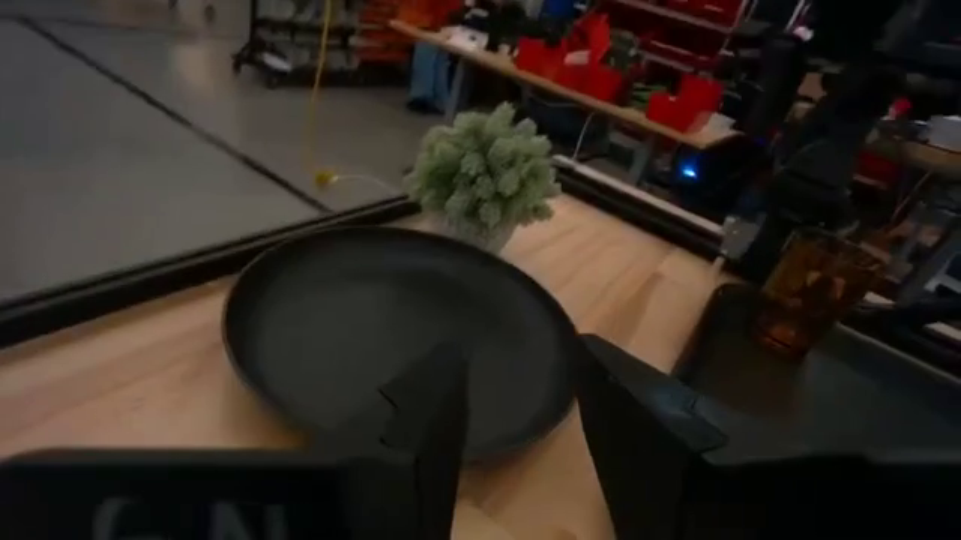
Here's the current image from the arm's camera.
tool tip to the plate at <391, 338>: 278 mm
